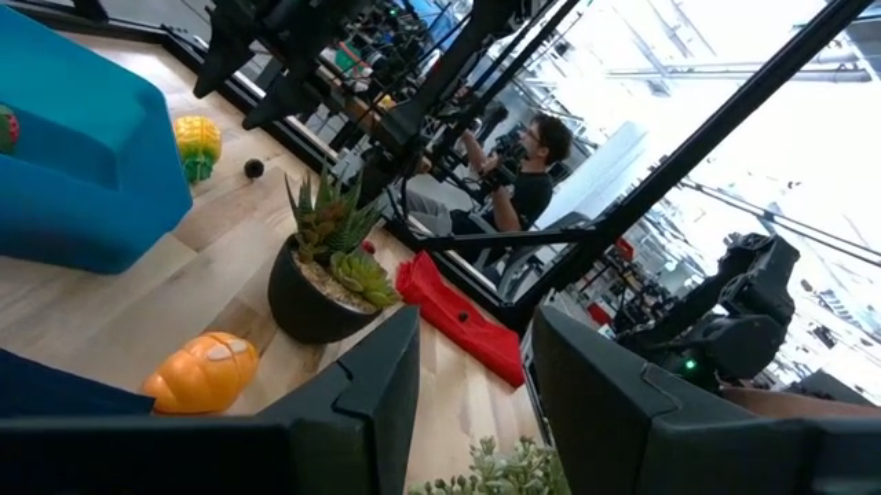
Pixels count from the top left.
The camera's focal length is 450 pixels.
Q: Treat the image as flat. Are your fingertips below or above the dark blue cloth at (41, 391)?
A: above
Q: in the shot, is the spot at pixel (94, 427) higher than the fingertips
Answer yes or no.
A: no
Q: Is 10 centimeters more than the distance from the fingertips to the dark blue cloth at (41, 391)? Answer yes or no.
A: no
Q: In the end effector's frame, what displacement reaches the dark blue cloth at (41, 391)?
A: 19.7 centimeters left, 7.6 centimeters down and 7.4 centimeters forward
